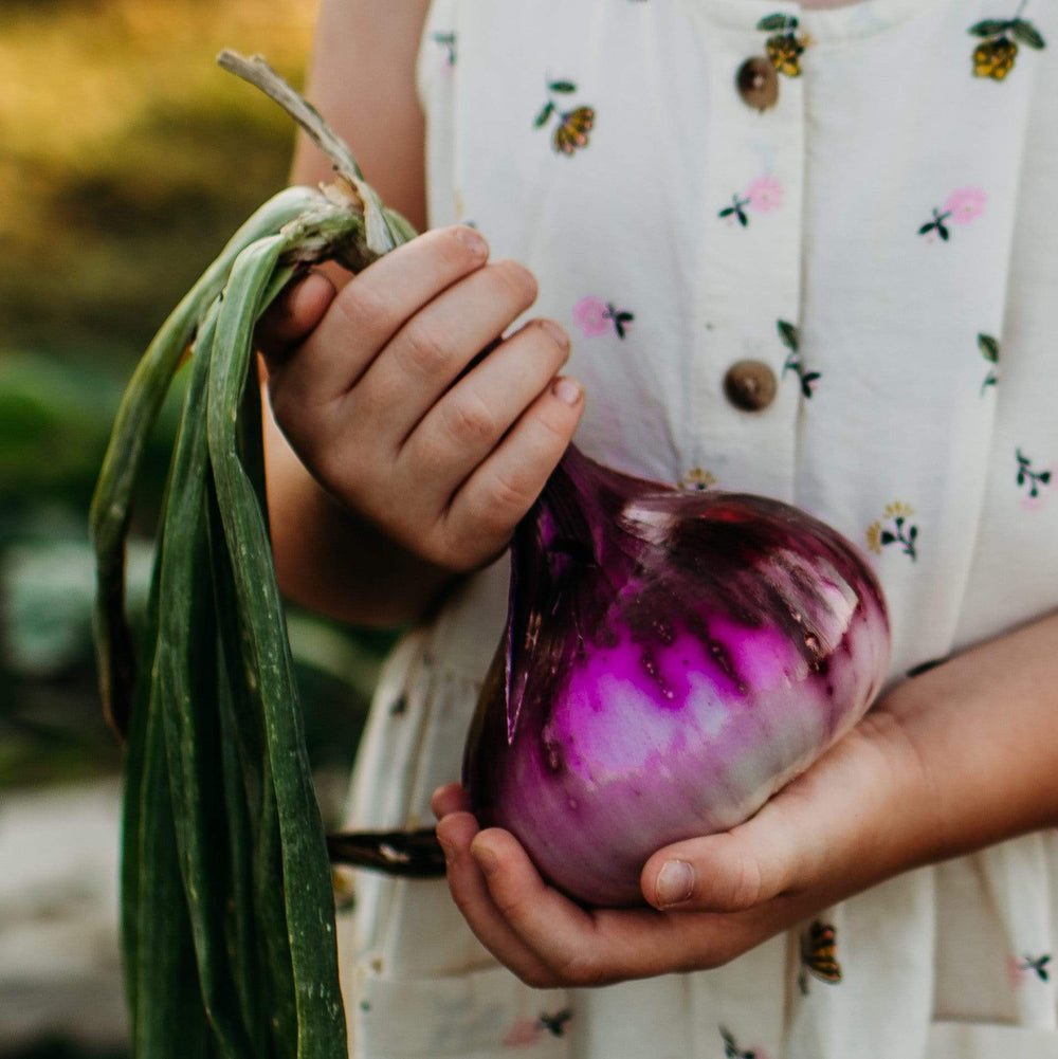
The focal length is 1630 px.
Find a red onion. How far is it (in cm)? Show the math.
Pixel: (664, 670)
Opposite edges: (508, 828), (810, 516)
Apparent size = √((810 - 508)² + (828 - 516)²) = 434 px
True size ≈ 9.2 cm
Depth = focal length × true size / apparent size = 1630 × 9.2 / 434 = 34.6 cm
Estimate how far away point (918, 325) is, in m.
0.401
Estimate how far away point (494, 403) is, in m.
0.350
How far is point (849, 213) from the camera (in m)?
0.404
